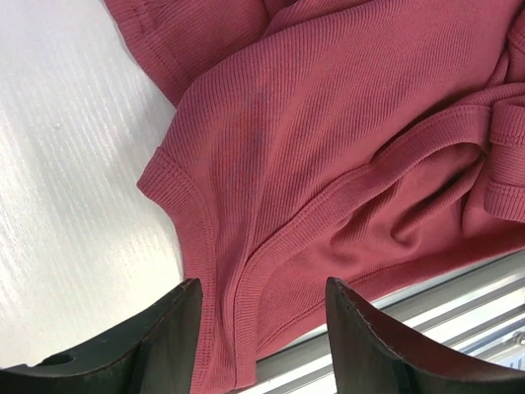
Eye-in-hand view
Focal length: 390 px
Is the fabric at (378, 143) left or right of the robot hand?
Right.

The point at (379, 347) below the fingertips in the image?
Yes.

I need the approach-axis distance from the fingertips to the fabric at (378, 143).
9.6 centimetres.

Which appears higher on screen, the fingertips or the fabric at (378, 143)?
The fabric at (378, 143).

